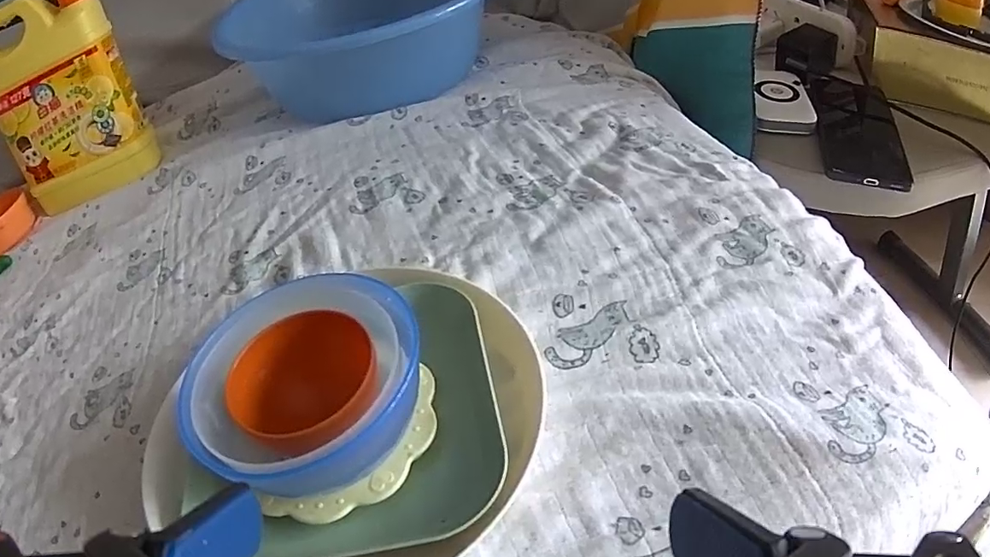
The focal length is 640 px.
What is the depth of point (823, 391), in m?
0.248
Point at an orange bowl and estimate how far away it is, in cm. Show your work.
Location: (302, 384)
Endpoints: (246, 435), (363, 325)
Size in the image = √((363 - 246)² + (435 - 325)²) = 161 px
True size ≈ 6.6 cm
Distance = focal length · true size / size in the image = 640 · 6.6 / 161 = 26.2 cm
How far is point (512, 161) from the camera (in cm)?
43.2
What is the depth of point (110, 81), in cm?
49.5
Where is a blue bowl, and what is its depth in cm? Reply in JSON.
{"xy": [302, 449], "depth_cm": 22.9}
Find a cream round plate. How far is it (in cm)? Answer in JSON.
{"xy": [519, 407], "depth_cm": 25.1}
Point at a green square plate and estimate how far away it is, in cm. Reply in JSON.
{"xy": [464, 459], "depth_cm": 24.5}
